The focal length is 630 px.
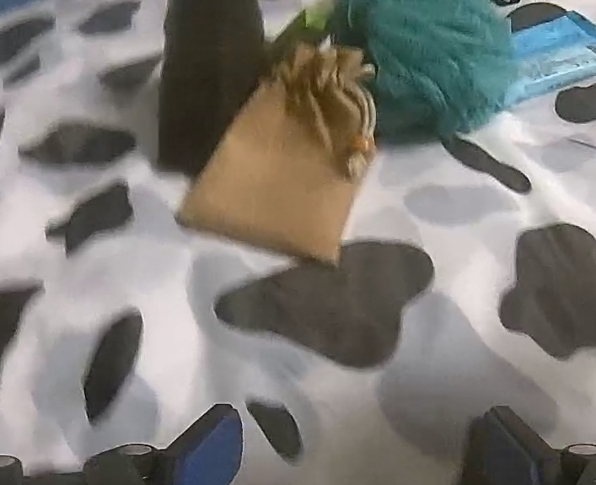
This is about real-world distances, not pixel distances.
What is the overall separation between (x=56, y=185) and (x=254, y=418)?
225 mm

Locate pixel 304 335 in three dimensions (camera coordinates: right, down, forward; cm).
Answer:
(0.3, 4.3, 29.0)

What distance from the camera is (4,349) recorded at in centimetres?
29.7

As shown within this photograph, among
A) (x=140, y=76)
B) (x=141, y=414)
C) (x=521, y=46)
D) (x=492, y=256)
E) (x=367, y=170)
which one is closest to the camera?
(x=141, y=414)

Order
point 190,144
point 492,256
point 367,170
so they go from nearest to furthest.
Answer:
point 492,256, point 367,170, point 190,144

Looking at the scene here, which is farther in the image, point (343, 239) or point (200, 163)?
point (200, 163)

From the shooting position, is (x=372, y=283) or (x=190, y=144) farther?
(x=190, y=144)

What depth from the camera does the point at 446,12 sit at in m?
0.324

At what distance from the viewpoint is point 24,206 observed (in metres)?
0.377

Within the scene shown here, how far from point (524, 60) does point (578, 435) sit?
265 millimetres

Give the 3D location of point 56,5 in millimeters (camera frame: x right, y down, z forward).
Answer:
(-249, -240, 572)

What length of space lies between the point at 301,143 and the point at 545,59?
189mm

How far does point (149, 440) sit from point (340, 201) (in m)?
0.156

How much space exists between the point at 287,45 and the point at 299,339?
0.632ft

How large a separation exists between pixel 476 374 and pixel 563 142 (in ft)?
0.570

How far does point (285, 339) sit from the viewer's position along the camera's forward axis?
0.289 metres

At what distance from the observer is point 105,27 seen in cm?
52.7

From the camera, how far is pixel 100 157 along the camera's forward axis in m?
0.412

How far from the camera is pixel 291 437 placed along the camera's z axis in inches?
10.26

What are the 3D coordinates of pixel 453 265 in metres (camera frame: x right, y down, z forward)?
(0.078, 0.011, 0.307)

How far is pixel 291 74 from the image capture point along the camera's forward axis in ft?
1.187

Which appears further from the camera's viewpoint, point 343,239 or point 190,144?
point 190,144

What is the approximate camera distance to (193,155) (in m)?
0.376
